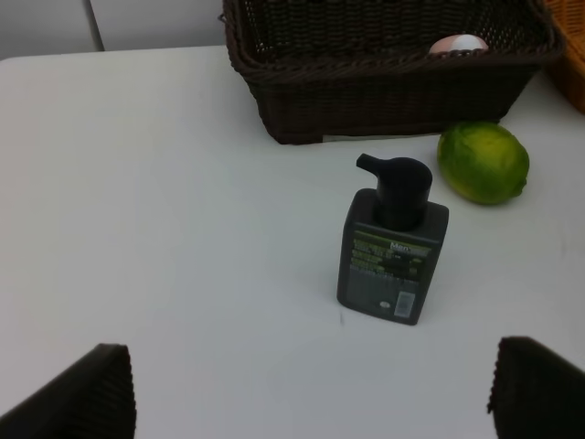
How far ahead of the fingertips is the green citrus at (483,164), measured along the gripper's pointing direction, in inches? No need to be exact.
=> Close to 13 in.
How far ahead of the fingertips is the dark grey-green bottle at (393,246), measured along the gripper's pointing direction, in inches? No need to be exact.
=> Close to 9 in.
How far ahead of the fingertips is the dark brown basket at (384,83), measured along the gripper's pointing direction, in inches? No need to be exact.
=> Close to 15 in.
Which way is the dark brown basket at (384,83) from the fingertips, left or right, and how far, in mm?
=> 74 mm to the right, roughly.
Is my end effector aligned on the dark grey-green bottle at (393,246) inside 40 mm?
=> No
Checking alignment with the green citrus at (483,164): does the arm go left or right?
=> My answer: right.
